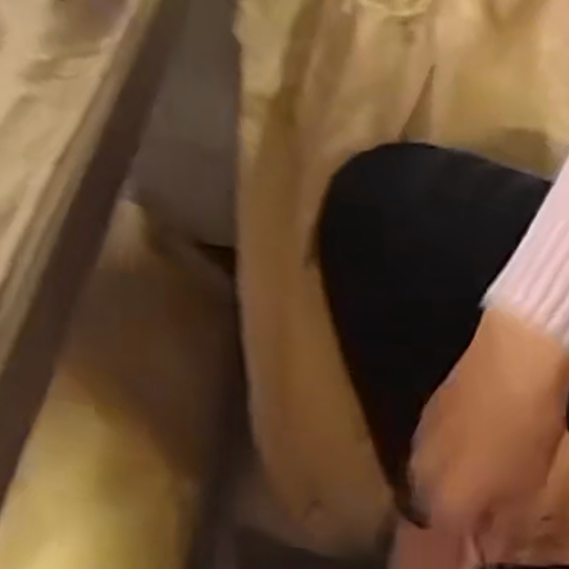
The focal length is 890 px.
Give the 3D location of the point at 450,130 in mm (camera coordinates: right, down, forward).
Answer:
(111, -102, 592)

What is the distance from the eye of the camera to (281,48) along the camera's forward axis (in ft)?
2.10

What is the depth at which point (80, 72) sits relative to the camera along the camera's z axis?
327 millimetres

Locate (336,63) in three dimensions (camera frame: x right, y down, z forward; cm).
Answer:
(3.3, -13.7, 55.9)

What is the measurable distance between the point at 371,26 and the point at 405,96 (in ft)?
0.21

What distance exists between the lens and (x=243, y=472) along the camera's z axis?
976 millimetres

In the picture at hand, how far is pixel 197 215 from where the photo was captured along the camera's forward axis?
3.588 feet

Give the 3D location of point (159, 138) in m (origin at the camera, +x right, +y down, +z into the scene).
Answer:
(-0.136, -0.160, 1.001)

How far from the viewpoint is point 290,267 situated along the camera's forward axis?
2.553 ft

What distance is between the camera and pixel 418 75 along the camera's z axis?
576 mm

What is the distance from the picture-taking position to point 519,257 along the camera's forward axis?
41.7 cm

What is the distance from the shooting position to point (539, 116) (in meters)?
0.58

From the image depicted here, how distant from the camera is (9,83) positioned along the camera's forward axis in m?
0.32

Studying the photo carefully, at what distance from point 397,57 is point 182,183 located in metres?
0.53

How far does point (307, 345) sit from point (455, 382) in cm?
40.5

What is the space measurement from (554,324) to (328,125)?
254 millimetres
